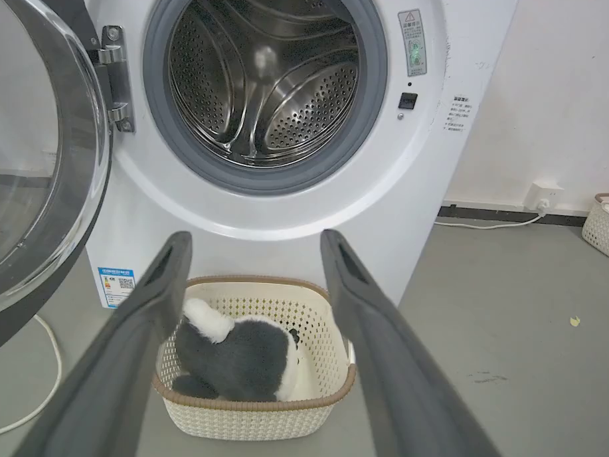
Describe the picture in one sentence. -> A gripper points toward an open white front-loading washing machine, with a cream basket holding a grey and white plush item on the floor in front of it.
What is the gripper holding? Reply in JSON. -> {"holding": null}
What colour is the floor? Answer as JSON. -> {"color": "grey"}
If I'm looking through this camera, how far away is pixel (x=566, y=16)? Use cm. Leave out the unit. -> 90.4
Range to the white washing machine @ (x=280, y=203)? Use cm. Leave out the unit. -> 54.8
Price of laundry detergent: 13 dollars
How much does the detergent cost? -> 13 dollars
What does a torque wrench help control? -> How tightly a bolt is turned
